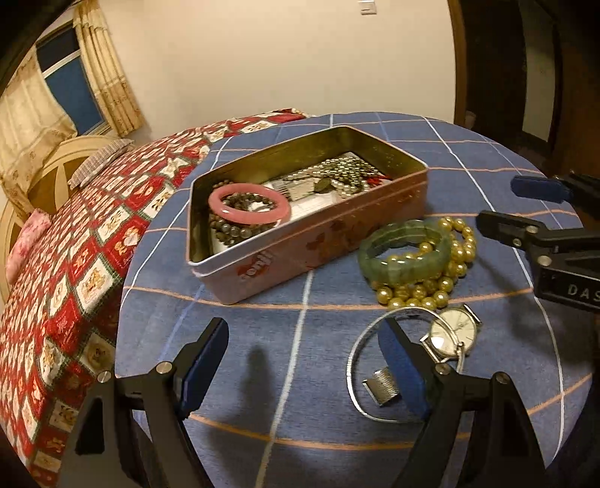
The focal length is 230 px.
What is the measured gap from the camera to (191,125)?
1914 millimetres

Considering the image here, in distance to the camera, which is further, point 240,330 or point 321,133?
point 321,133

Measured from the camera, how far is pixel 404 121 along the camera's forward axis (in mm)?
342

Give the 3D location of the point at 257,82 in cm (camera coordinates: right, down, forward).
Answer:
(-32.7, -127.4, 129.0)

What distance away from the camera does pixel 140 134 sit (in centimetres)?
159.5

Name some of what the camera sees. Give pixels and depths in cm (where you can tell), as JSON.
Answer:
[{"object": "pink tin", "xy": [323, 240], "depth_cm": 16.0}, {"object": "silver watch", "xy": [452, 332], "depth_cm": 10.8}, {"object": "green bracelet", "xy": [405, 250]}, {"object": "gold bead strand", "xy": [448, 278]}]

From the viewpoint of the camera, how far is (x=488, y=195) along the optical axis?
0.618 feet

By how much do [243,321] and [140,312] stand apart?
106mm

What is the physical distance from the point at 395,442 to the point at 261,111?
190.1cm

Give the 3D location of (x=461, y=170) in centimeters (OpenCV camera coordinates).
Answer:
(20.1, -11.2, 22.6)

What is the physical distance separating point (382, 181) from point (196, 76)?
216.1 cm

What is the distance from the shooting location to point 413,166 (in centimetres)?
17.7

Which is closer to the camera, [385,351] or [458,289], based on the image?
[385,351]

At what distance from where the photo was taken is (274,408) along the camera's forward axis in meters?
0.11

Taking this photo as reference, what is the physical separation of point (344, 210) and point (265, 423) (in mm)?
140

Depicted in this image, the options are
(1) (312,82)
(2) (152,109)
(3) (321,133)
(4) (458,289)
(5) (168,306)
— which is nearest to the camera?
(4) (458,289)

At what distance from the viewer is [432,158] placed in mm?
252

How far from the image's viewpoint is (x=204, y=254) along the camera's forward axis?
185 millimetres
